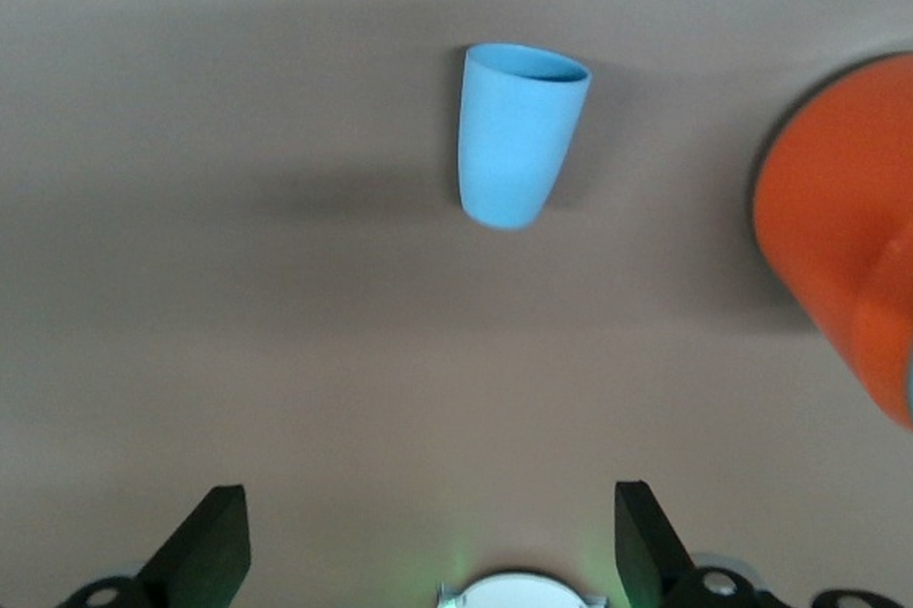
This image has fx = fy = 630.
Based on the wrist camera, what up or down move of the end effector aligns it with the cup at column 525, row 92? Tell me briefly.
That's 14 cm up, gripper frame.

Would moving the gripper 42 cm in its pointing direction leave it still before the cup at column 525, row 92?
no

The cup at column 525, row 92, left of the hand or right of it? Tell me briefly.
The answer is right.

